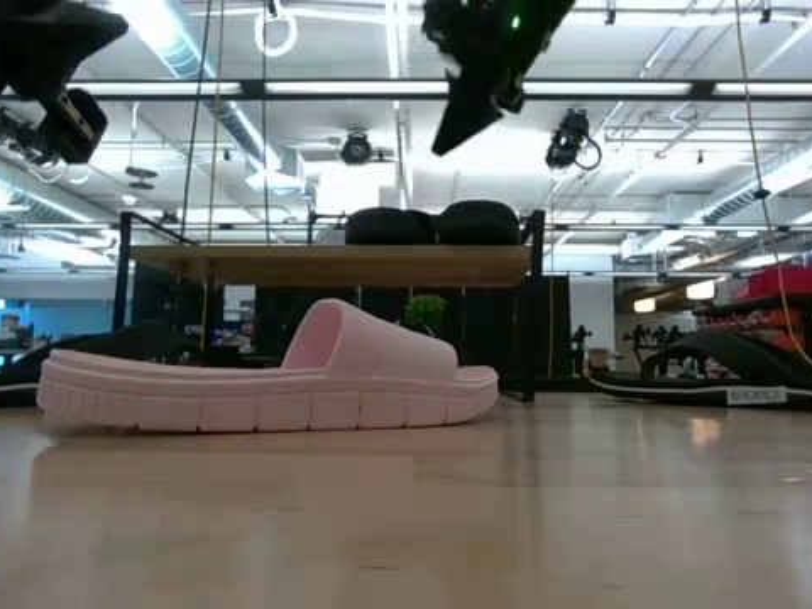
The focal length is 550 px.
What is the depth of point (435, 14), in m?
0.49
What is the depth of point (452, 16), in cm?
48.9
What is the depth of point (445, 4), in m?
0.49
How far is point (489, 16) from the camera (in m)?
0.50
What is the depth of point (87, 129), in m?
0.44
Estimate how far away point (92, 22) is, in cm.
35.0
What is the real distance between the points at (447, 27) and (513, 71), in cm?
8.6
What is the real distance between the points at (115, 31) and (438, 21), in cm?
27.8
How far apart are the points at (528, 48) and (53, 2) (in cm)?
36.7
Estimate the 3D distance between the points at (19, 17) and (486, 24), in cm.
35.6
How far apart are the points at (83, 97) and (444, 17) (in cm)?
30.8
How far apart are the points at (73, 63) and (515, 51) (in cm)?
34.9
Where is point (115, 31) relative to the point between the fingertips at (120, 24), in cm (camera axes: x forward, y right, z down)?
-0.2, -0.2, 0.5
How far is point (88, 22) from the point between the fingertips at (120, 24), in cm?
1.9
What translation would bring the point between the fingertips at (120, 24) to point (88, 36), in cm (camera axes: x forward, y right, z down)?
0.1, -2.2, 0.7
